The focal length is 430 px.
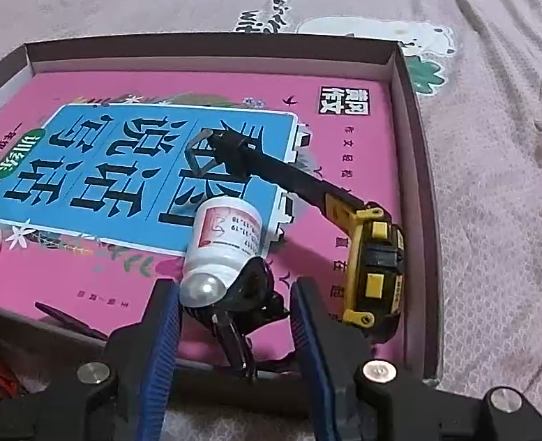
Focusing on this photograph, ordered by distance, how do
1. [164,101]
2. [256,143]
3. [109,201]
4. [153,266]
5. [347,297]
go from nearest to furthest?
1. [347,297]
2. [153,266]
3. [109,201]
4. [256,143]
5. [164,101]

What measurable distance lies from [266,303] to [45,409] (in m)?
0.078

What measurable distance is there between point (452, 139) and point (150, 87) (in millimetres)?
205

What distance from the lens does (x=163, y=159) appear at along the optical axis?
0.224 metres

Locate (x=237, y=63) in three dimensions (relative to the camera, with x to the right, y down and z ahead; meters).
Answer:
(-0.023, -0.110, 0.285)

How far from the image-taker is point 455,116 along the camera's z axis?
0.261 metres

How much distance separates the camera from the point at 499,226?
0.632ft

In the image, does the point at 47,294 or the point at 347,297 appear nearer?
the point at 347,297

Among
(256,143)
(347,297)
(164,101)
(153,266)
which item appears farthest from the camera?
(164,101)

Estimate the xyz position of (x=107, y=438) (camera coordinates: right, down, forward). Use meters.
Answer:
(-0.028, 0.039, 0.064)

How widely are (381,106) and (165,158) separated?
134 millimetres

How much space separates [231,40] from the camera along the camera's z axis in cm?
27.8

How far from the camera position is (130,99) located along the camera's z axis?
274 mm

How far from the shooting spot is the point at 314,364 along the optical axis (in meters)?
0.087

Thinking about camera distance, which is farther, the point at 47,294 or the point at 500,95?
the point at 500,95

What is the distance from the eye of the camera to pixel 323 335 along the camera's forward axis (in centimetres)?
9.3

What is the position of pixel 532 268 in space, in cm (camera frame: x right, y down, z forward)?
(12.5, 2.5, 17.7)

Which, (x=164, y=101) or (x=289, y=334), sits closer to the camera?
(x=289, y=334)

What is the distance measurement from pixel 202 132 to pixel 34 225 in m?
0.108

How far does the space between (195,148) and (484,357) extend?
17.7 centimetres

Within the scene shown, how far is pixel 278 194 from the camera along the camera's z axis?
204 millimetres

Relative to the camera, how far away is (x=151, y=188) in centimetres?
20.9

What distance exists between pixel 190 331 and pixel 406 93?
170 mm
